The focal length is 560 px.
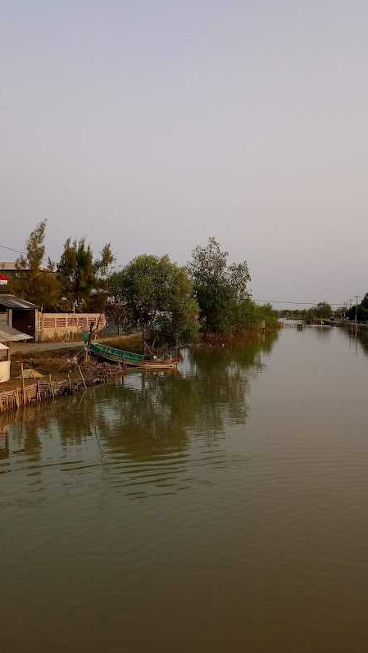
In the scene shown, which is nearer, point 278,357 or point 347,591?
point 347,591

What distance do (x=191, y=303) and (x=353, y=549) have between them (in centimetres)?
3407

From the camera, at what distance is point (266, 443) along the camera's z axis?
19.1 m

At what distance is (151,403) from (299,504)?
14917 millimetres

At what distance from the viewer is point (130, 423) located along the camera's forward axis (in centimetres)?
2269

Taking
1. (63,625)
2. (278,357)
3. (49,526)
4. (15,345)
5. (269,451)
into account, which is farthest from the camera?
(278,357)

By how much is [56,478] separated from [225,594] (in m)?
7.11

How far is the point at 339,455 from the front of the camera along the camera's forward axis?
17.6 m

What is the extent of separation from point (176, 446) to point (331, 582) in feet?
31.2

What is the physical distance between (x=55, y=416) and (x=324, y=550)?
14.8 meters

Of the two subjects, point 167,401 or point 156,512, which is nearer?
point 156,512

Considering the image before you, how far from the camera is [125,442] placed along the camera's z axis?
19486 millimetres

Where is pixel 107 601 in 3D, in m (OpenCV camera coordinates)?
(-1.23, 4.44, 9.16)

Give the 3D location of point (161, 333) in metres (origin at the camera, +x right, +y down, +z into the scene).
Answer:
(-1.80, 0.54, 45.82)

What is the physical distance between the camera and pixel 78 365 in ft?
107

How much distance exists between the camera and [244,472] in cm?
1590

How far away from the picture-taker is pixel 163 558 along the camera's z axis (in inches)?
422

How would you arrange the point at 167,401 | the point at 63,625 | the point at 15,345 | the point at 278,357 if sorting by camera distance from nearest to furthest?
the point at 63,625, the point at 167,401, the point at 15,345, the point at 278,357

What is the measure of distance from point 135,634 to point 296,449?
10883 mm

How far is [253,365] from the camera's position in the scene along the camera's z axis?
151ft

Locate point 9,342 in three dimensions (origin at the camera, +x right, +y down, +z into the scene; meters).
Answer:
(-8.55, 0.77, 27.49)

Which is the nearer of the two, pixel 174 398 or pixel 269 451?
pixel 269 451

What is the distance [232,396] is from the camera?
97.3ft
